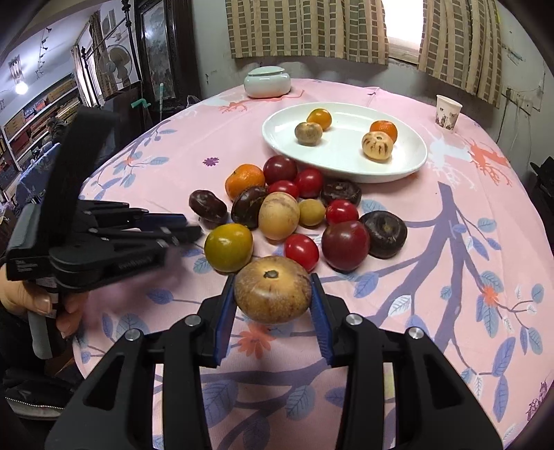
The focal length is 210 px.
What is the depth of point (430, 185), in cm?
23.2
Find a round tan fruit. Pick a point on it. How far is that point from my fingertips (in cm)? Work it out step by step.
Where the fingertips would meet: pixel (275, 285), depth: about 12.9 cm
Round tan fruit: pixel (279, 211), depth: about 17.4 cm
Ahead = object depth - fingertip depth = 17.4 - 12.9 = 4.5 cm
Right of the fingertips: about 0.4 cm
Down from the fingertips: about -4.9 cm
Straight-line distance = sqrt(ahead^2 + right^2 + down^2) = sqrt(4.5^2 + 0.4^2 + (-4.9)^2) = 6.7 cm
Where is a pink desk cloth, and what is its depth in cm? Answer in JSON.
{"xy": [454, 269], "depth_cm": 15.1}
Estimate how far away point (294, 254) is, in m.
0.163
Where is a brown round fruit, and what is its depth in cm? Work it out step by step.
Pixel: (274, 286)
Opposite edges: (234, 289), (311, 289)
Apparent span = 311 - 234 = 77 px
Physical span: about 3.9 cm
Distance = focal length * physical span / apparent span = 210 * 3.9 / 77 = 10.6 cm
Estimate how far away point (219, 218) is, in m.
0.204
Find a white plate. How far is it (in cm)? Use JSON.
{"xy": [339, 156], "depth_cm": 27.7}
